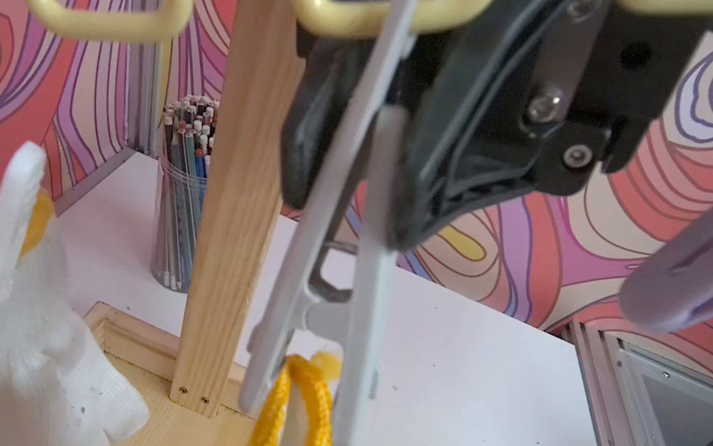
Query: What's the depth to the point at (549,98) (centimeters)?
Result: 12.8
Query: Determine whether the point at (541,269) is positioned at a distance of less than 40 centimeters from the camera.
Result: no
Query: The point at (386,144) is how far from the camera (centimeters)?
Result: 8.1
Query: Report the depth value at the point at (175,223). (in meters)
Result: 0.450
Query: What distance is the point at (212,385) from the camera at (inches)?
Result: 14.5
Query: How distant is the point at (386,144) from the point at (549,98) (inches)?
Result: 2.5
